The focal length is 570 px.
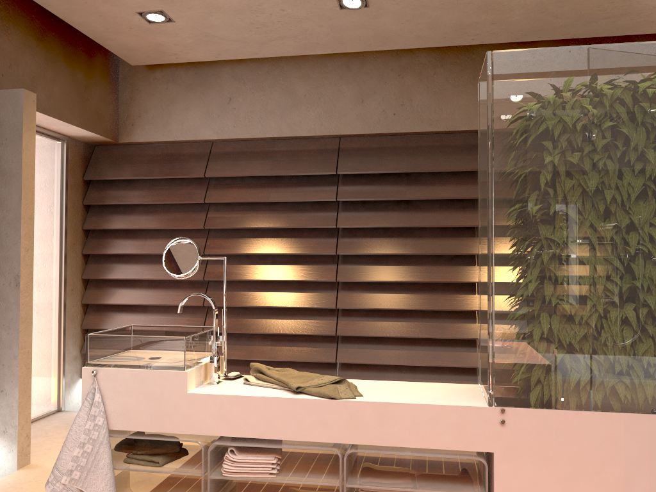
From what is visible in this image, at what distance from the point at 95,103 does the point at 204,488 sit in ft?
9.92

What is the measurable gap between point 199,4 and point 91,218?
200cm

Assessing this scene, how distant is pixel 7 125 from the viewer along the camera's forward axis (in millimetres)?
3014

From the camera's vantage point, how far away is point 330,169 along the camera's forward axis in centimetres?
402

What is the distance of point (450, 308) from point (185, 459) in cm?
217

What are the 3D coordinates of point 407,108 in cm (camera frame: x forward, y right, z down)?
(400, 56, -97)

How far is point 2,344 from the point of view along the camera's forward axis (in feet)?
9.80

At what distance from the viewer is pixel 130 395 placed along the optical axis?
6.98ft

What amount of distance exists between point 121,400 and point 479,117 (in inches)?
68.4

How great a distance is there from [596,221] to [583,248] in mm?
97

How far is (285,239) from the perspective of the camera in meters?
4.11

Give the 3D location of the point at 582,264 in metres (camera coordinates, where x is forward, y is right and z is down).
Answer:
(1.86, 0.83, 0.06)

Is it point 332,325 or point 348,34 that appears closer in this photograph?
point 348,34

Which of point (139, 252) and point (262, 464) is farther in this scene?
point (139, 252)

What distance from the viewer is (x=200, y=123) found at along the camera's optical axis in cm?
427

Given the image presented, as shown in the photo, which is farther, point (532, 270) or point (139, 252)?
point (139, 252)

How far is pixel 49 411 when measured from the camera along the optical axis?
401cm

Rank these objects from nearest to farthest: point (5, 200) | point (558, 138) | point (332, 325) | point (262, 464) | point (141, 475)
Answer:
point (558, 138), point (262, 464), point (141, 475), point (5, 200), point (332, 325)

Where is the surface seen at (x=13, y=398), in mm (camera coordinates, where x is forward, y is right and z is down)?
(2966, -1644, 798)

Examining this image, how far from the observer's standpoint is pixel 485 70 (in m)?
1.98

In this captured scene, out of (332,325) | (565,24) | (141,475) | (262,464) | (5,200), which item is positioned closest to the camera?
(262,464)

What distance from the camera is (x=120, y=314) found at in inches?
170

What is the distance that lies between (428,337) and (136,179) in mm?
2494
